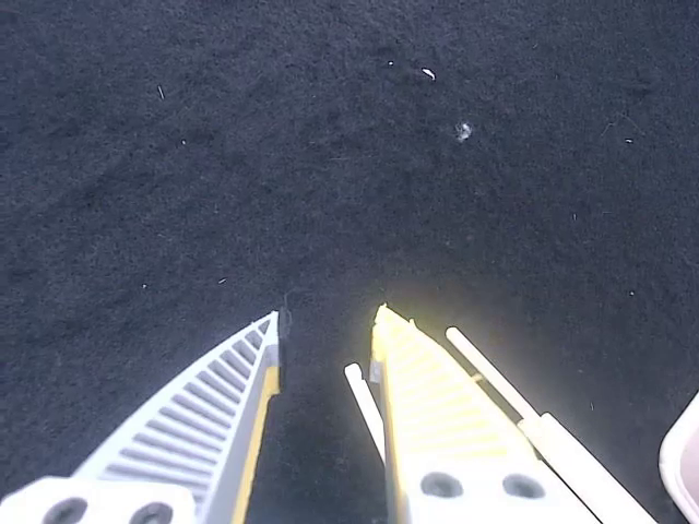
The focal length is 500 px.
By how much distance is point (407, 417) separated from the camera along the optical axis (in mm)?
96

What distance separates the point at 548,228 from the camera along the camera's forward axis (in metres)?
0.232

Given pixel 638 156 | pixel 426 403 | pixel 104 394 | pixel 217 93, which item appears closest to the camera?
pixel 426 403

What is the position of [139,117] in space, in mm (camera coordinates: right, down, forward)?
(-76, -53, 191)

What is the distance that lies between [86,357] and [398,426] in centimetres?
11.7

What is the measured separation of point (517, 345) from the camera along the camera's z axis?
0.691 ft

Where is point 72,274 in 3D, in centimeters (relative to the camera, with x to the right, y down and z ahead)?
(-9.0, 0.6, 17.0)

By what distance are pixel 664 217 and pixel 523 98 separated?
95 millimetres

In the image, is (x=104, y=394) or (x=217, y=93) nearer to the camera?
(x=104, y=394)

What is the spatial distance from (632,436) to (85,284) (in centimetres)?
22.8

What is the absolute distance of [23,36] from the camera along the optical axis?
0.187 m

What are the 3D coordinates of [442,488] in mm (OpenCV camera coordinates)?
(17, 36, 78)

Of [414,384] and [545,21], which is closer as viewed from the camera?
[414,384]

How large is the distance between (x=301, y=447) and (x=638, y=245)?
189mm

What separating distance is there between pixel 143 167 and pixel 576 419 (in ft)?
0.660

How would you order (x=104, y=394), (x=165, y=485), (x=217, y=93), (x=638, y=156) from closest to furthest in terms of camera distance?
(x=165, y=485) < (x=104, y=394) < (x=217, y=93) < (x=638, y=156)

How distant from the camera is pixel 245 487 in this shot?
94mm

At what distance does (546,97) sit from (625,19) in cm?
9.0

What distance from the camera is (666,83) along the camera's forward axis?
0.930 ft

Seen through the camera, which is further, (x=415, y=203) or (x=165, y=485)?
(x=415, y=203)

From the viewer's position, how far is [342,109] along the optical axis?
21.8 cm

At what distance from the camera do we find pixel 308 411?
0.179 m

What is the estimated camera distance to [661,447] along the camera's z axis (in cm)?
21.7
